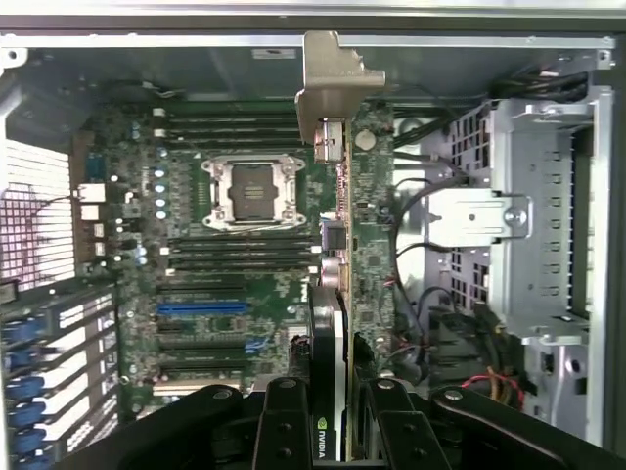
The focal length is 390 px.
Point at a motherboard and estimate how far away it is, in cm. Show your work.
Position in the image: (222, 208)
Edges: (106, 260), (387, 260)
Size in pixels = 387 - 106 = 281 px
Real size ≈ 28.6 cm
Distance = focal length * real size / size in pixels = 390 * 28.6 / 281 = 39.7 cm
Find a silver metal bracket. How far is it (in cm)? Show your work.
Position in the image: (466, 215)
Edges: (428, 217), (530, 217)
Size in pixels = 530 - 428 = 102 px
Real size ≈ 8.6 cm
Distance = focal length * real size / size in pixels = 390 * 8.6 / 102 = 32.9 cm
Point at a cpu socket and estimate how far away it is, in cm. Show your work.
Position in the image: (252, 186)
Edges: (211, 193), (296, 191)
Size in pixels = sqrt((296 - 211)^2 + (193 - 191)^2) = 85 px
Real size ≈ 8.5 cm
Distance = focal length * real size / size in pixels = 390 * 8.5 / 85 = 39.0 cm
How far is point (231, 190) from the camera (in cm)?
38.7
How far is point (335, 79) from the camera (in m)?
0.12
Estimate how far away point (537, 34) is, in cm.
24.5
